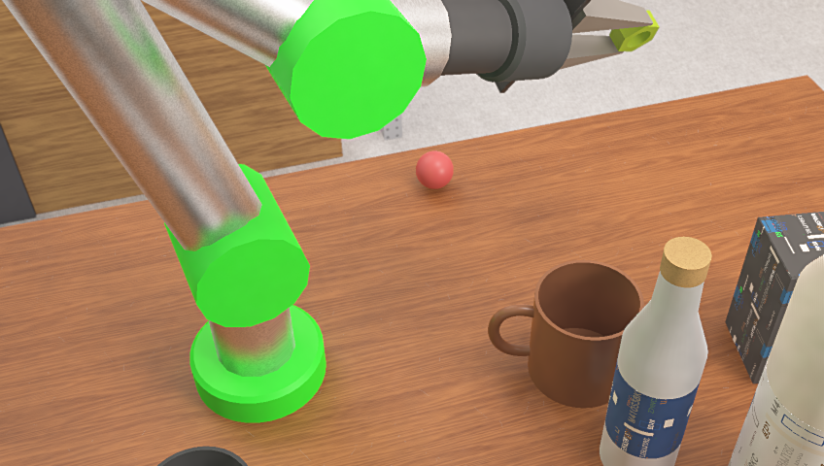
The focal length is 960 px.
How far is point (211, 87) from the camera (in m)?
2.146
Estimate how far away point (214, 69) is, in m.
2.116
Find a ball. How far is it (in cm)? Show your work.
Position in the image: (434, 170)
Edge pixels: (416, 170), (453, 170)
Size in the image = 453 - 416 = 37 px
Real size ≈ 3.8 cm
Distance = focal length * real size / size in the image = 960 * 3.8 / 37 = 98.6 cm
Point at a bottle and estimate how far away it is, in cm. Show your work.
Position in the image: (659, 364)
Edge pixels: (620, 346), (704, 362)
Size in the image = sqrt((704 - 620)^2 + (362 - 346)^2) = 86 px
Real size ≈ 5.8 cm
Distance = focal length * real size / size in the image = 960 * 5.8 / 86 = 64.7 cm
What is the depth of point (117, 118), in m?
0.593
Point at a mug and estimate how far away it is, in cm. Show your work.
Position in the image: (580, 312)
Edge pixels: (531, 378), (629, 276)
Size in the image = sqrt((629 - 531)^2 + (378 - 276)^2) = 141 px
Real size ≈ 12.0 cm
Distance = focal length * real size / size in the image = 960 * 12.0 / 141 = 81.7 cm
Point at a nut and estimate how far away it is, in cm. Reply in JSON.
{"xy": [634, 36], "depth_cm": 76.5}
